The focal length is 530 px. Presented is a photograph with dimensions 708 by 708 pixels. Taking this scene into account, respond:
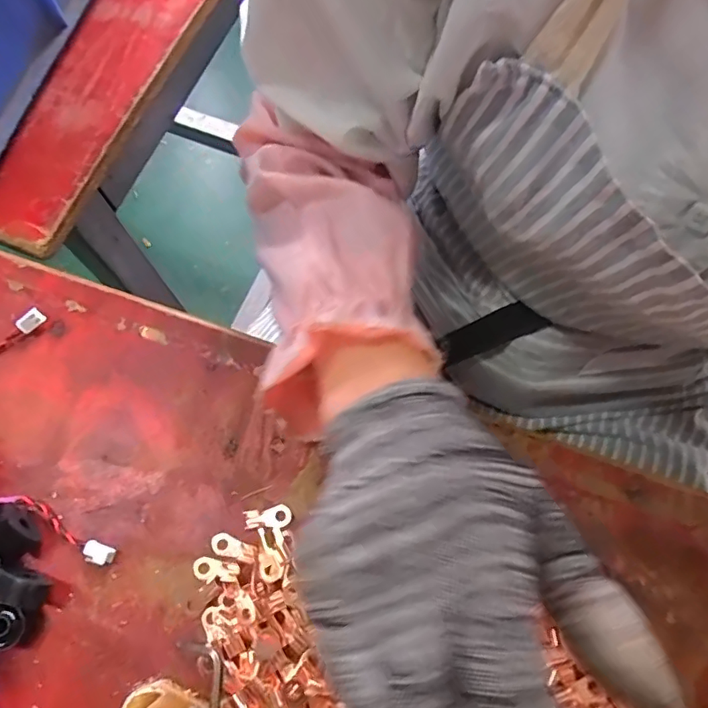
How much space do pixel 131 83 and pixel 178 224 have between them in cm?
80.8

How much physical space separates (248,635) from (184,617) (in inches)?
1.43

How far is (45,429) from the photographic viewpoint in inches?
11.86

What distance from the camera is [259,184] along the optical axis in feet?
0.967

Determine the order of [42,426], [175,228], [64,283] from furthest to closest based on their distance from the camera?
[175,228] → [64,283] → [42,426]

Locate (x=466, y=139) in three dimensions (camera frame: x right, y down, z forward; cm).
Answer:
(5.0, -9.7, 25.5)

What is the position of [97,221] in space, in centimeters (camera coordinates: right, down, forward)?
(-20.0, -10.1, 40.8)

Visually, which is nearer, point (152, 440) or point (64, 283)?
point (152, 440)

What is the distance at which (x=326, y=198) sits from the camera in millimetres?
277

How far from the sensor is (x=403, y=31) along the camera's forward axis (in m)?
0.232

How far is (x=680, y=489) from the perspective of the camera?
0.296 meters

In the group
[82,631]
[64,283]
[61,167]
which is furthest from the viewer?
[61,167]

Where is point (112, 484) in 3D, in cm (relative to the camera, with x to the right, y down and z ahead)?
(-14.0, 7.6, 29.2)

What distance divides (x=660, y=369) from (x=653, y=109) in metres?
0.251

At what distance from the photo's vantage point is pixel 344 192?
27.6cm

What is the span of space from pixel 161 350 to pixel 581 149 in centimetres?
24.4

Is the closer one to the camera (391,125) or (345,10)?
(345,10)

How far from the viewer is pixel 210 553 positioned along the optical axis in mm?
279

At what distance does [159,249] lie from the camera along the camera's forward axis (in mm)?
1155

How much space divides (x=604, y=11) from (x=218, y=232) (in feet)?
3.696

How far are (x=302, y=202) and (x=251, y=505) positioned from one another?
0.166 meters

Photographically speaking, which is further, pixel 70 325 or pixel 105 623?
pixel 70 325

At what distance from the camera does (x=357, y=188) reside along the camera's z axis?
27.5cm
